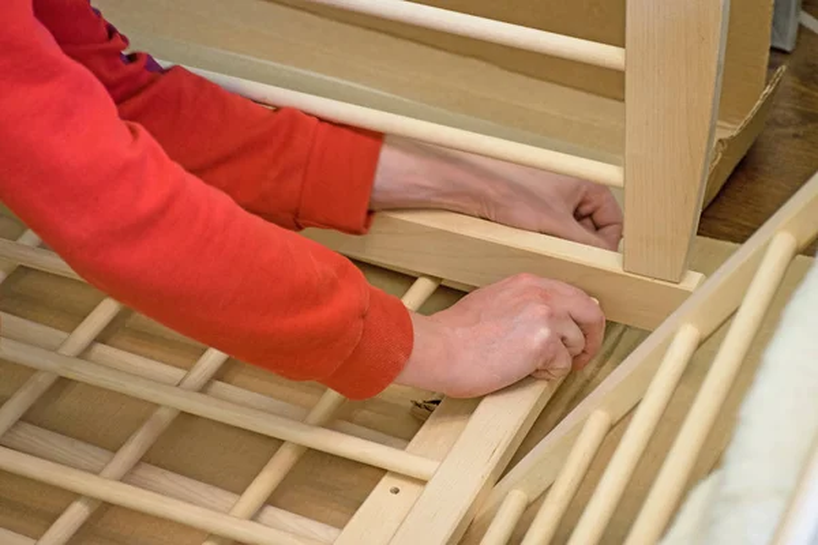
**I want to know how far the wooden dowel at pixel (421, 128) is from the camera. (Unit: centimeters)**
101.9 centimeters

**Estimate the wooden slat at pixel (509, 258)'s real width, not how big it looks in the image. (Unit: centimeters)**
3.2 centimeters

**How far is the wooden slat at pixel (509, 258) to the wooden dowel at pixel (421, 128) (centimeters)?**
11.5 centimeters

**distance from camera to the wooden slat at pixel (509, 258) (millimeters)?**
1071 millimeters

